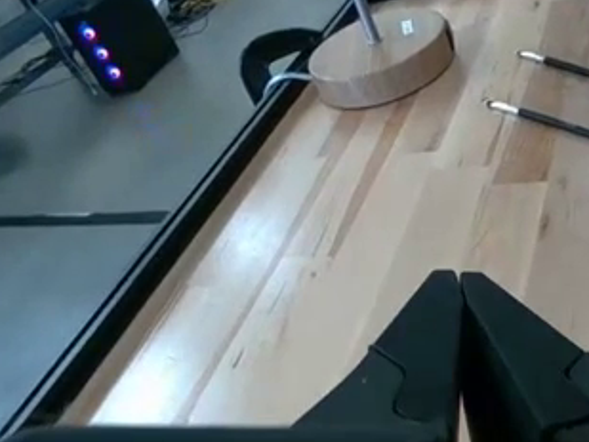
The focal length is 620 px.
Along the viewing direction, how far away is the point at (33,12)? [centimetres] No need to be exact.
Roughly 360 cm.
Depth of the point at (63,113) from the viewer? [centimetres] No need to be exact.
Its depth is about 380 cm.
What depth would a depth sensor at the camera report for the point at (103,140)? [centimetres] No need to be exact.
Estimated at 324 cm.
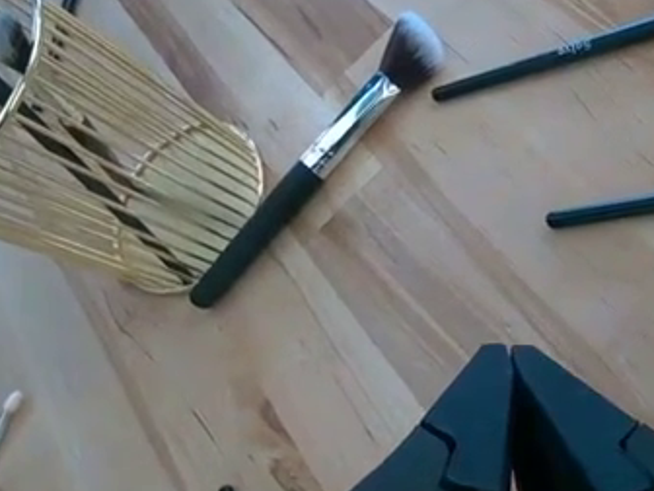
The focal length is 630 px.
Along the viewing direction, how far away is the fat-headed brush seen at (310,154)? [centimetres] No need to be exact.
Roughly 25 cm.
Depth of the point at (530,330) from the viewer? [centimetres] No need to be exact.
Its depth is about 19 cm.
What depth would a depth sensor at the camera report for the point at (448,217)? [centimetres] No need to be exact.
Estimated at 22 cm.
